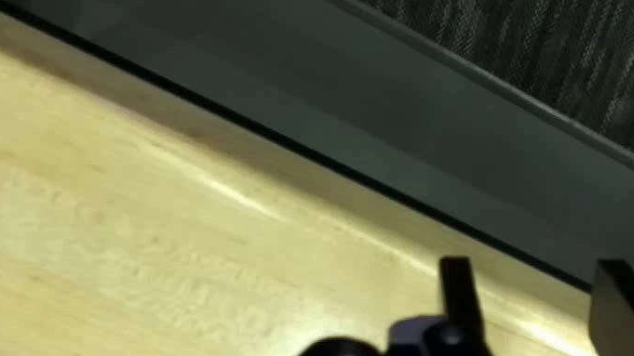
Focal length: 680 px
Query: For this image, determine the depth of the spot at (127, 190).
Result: Approx. 7.9 inches
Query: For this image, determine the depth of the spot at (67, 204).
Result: Approx. 8.0 inches
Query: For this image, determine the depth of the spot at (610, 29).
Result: Approx. 42.4 inches
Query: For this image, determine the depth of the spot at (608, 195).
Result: Approx. 44.8 inches
